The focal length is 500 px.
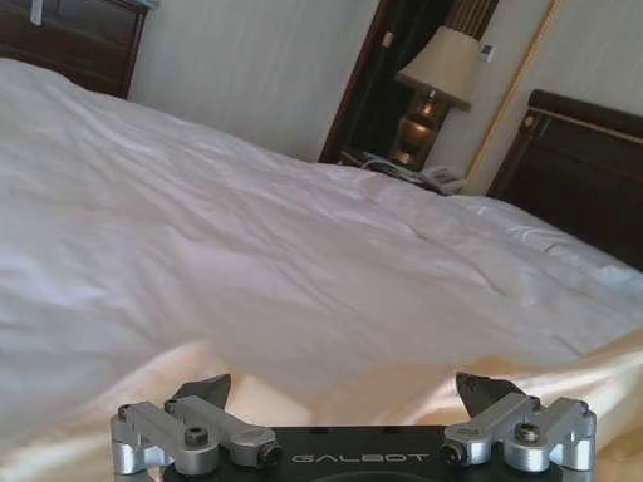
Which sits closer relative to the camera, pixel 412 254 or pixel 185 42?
pixel 412 254

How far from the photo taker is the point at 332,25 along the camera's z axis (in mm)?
3678

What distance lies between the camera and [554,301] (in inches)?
41.47

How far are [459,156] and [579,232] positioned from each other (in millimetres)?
894

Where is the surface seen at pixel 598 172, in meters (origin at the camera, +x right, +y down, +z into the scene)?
(1.148, -0.282, 2.067)

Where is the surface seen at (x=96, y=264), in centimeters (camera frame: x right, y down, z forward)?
(-24.7, 2.6, 53.8)

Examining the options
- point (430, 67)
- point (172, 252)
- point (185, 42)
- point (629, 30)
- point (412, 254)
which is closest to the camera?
point (172, 252)

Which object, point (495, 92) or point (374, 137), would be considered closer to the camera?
point (495, 92)

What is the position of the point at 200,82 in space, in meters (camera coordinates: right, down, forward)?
(-0.833, -1.087, 3.456)

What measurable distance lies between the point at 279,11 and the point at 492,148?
183.0 centimetres

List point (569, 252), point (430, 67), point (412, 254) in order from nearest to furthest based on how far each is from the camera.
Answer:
point (412, 254)
point (569, 252)
point (430, 67)

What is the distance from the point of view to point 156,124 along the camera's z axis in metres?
1.344

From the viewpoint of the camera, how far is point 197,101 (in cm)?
350.1

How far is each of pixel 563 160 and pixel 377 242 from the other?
4.929 feet

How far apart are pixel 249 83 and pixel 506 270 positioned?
2.896 metres

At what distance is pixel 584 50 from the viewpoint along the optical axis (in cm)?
227.4

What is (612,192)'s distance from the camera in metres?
2.004

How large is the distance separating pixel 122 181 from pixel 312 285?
0.378 meters

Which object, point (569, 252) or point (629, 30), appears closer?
point (569, 252)

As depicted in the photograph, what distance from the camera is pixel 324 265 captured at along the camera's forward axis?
824 mm

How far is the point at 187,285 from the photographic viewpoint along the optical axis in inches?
22.90

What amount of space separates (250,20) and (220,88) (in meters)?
0.490

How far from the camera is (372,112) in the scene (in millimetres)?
3981
